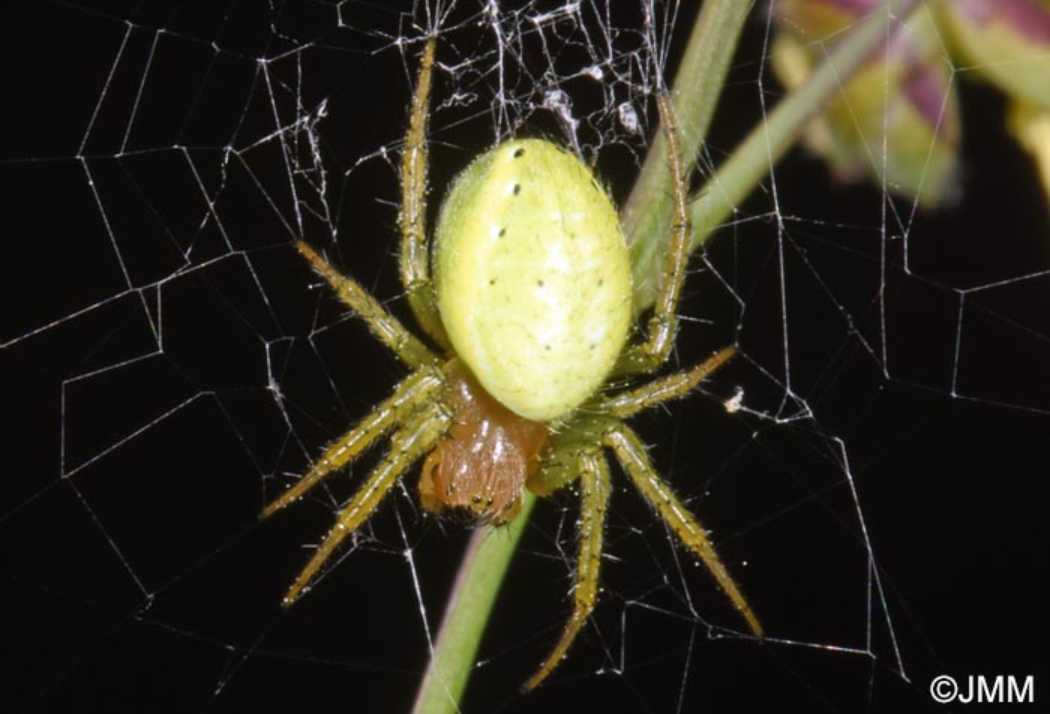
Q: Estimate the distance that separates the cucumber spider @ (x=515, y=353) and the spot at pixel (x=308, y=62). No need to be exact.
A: 1 centimeter.
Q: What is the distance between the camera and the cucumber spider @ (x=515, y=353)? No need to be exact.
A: 3 centimeters.
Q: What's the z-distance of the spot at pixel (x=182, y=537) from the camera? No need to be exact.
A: 5 centimeters.
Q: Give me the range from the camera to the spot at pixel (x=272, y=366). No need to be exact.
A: 4 centimeters.
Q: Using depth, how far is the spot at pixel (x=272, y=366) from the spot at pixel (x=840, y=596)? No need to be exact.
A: 2 centimeters.
